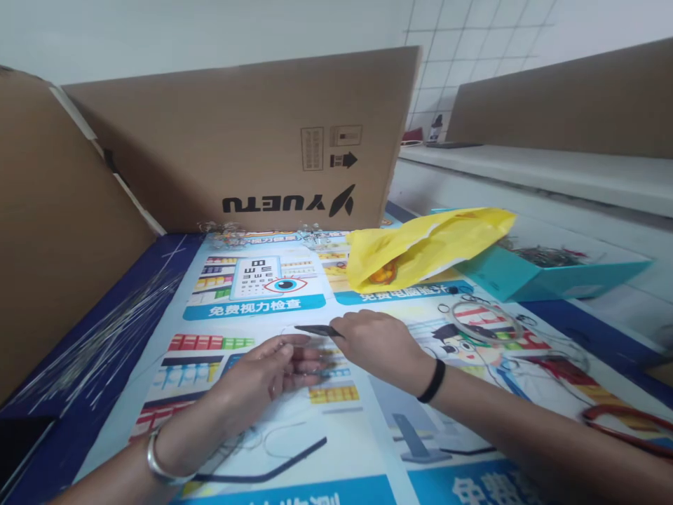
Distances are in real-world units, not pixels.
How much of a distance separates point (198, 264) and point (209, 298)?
14.8 cm

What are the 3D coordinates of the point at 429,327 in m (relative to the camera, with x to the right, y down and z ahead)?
(0.135, 0.150, 0.370)

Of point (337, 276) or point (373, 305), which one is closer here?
point (373, 305)

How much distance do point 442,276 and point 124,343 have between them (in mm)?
584

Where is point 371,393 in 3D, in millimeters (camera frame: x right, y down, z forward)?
(38, 220, 276)

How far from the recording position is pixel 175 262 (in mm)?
482

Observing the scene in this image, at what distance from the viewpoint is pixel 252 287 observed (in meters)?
0.420

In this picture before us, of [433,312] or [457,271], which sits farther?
[457,271]

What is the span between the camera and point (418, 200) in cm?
90.4

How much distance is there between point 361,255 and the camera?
1.608ft

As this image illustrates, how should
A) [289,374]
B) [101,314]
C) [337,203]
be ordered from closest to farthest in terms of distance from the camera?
1. [289,374]
2. [101,314]
3. [337,203]

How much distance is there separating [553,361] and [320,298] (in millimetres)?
313

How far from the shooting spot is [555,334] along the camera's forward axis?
38.0 cm

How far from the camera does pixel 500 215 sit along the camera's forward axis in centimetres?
42.0

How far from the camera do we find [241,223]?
615mm

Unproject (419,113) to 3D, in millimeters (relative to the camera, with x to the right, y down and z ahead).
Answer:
(341, -794, 1028)

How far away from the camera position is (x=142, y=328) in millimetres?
317

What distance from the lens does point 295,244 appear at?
57.5 centimetres

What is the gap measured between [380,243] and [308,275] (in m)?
0.183

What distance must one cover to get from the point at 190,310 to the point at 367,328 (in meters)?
0.310

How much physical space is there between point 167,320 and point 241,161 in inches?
18.33

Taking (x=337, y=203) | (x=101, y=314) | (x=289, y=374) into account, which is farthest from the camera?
(x=337, y=203)

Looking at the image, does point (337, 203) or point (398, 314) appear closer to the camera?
point (398, 314)
